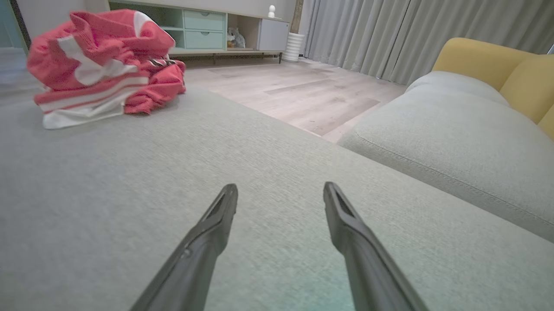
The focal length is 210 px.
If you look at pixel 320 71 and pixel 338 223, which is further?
pixel 320 71

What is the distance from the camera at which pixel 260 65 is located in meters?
2.549

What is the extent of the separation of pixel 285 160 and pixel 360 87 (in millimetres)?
2572

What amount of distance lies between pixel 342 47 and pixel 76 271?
3877 mm

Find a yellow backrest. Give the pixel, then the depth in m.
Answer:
(494, 69), 1.783 m

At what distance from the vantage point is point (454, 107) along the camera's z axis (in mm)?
664

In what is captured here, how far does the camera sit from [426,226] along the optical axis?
0.190 meters

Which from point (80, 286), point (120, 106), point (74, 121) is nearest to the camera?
point (80, 286)

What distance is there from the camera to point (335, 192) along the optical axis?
96mm

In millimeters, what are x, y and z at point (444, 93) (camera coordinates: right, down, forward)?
(691, -326, 860)

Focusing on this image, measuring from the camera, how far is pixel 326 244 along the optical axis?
0.156 m

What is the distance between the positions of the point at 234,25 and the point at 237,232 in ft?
9.385

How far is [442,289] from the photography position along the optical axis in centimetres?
13.9

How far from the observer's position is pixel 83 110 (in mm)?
258

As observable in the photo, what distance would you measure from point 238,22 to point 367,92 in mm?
1663

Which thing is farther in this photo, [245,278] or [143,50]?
[143,50]

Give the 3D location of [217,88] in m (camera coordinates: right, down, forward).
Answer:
(-0.461, -0.657, 1.652)

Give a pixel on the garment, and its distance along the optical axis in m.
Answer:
(104,65), 0.248 m

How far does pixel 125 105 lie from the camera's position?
0.295 meters
